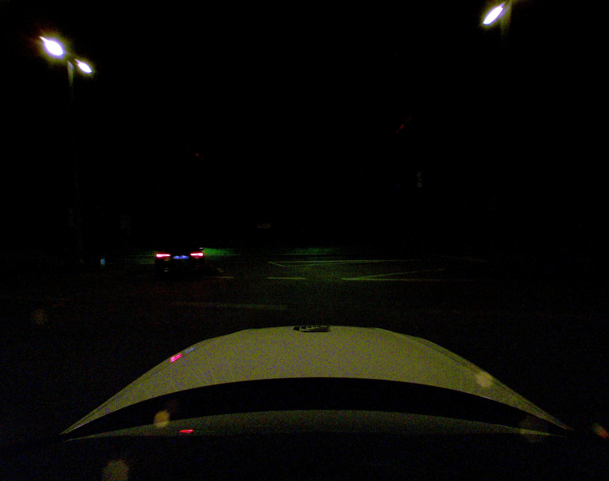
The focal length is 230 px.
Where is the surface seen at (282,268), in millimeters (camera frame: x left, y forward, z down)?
(1389, 12084, 1536)

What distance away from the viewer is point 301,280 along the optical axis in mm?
8531

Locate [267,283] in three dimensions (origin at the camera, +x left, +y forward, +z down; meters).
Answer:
(1.47, 8.05, 1.54)

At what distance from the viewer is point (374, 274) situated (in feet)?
31.8

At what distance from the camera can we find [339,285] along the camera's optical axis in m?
7.45

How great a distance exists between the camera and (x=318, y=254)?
22246 mm

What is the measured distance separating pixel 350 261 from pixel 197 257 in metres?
9.56

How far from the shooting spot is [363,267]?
1179cm

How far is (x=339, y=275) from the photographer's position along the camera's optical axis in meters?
9.48

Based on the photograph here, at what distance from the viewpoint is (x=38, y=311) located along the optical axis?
206 inches

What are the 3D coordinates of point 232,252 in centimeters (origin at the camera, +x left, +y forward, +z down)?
(776, 2325, 135)

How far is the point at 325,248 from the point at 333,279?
1454cm

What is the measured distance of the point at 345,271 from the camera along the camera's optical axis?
10.5m

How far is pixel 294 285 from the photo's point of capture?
754 cm
